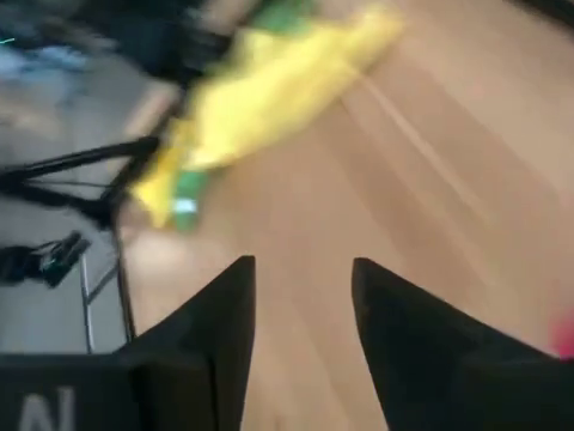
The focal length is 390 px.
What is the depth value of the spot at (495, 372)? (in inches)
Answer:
2.1 inches.
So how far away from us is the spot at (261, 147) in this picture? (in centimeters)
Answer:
59.0 centimeters.
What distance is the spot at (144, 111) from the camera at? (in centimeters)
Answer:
85.6 centimeters.
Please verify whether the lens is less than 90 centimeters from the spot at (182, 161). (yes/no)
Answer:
Yes.
